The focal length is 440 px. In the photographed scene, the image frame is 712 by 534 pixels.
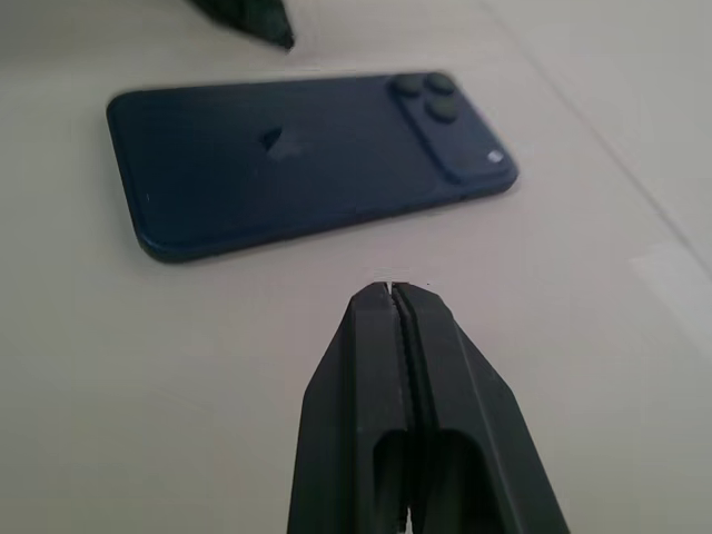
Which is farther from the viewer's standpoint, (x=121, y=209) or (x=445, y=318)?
(x=121, y=209)

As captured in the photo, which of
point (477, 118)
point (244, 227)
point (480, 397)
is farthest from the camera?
point (477, 118)

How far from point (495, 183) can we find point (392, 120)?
0.183 ft

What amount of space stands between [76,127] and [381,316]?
165 mm

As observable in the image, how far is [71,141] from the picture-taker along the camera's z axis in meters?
0.17

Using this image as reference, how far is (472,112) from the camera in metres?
0.22

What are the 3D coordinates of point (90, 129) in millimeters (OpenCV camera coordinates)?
(-105, -55, 175)

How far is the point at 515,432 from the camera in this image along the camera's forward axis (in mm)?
60

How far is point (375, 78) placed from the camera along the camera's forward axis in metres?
0.21

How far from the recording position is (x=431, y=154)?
7.72 inches

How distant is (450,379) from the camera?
0.206 ft

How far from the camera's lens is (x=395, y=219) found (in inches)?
7.41

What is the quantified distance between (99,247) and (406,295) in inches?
4.68

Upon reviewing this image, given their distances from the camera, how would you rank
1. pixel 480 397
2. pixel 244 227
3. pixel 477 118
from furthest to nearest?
pixel 477 118 → pixel 244 227 → pixel 480 397

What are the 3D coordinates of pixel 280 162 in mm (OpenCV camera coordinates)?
(-27, -41, 172)

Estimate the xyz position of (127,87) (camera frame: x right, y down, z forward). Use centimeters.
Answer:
(-9.8, -7.9, 19.1)

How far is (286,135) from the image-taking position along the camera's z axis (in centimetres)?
18.1

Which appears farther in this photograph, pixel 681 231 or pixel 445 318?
pixel 681 231

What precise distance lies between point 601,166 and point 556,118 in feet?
0.13

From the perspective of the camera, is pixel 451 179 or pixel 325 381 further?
pixel 451 179

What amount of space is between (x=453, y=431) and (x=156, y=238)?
4.66 inches

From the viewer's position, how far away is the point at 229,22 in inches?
8.86
